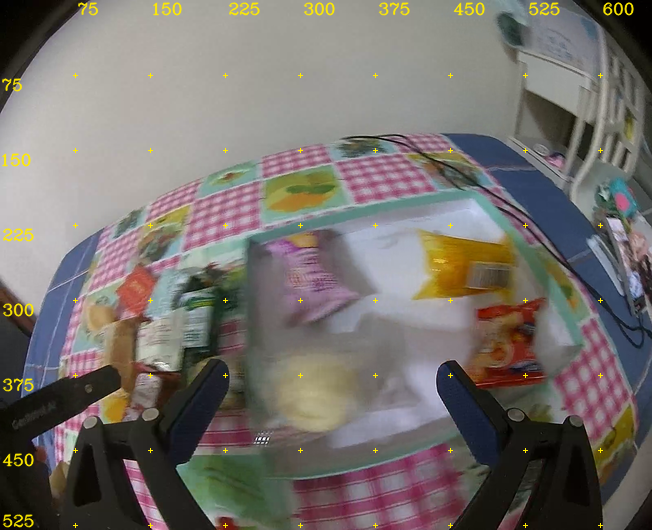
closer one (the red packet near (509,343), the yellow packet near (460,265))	red packet
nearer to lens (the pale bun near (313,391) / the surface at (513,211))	pale bun near (313,391)
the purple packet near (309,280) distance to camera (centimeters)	20
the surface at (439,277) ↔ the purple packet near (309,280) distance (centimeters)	11
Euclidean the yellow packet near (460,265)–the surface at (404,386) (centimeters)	11
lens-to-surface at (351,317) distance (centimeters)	22
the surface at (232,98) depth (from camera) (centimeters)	33
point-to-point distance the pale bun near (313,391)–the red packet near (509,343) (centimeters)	14
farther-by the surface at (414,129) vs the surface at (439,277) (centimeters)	25
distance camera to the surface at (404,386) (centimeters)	18
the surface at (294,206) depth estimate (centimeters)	32
